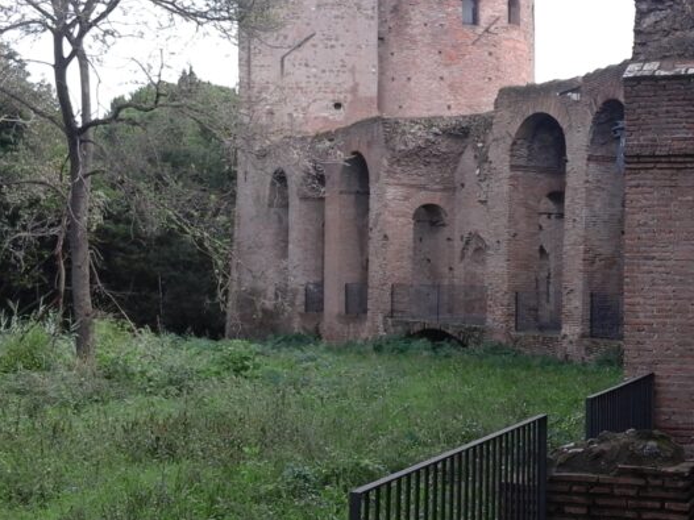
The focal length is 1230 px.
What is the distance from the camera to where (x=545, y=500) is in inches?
276

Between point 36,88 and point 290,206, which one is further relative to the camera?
point 290,206

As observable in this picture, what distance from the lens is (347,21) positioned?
40.9 metres

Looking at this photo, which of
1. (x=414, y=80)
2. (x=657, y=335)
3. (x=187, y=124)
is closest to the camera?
(x=657, y=335)

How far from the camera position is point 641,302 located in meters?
10.7

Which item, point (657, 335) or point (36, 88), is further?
point (36, 88)

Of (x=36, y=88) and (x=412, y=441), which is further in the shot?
(x=36, y=88)

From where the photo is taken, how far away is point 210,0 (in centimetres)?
2000

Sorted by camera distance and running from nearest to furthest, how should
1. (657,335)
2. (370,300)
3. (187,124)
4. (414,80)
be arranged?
(657,335), (187,124), (370,300), (414,80)

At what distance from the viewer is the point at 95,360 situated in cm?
1986

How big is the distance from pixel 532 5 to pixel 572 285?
20.5 metres

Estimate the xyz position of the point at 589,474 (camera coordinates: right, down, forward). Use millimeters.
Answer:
(1424, 1261, 7188)

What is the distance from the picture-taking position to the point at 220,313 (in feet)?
143

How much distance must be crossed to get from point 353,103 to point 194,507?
32691mm

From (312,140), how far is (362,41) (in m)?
9.12

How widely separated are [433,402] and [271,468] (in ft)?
17.3

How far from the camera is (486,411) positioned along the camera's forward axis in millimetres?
14244

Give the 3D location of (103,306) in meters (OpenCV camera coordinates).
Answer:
(-8.15, 1.54, 41.88)

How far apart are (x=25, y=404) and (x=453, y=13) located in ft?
93.1

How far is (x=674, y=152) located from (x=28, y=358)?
1137 centimetres

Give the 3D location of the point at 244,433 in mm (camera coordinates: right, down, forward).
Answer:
(-1011, 1719, 12310)

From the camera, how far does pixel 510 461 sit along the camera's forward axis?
6571 mm

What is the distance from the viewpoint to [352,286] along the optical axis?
110 feet
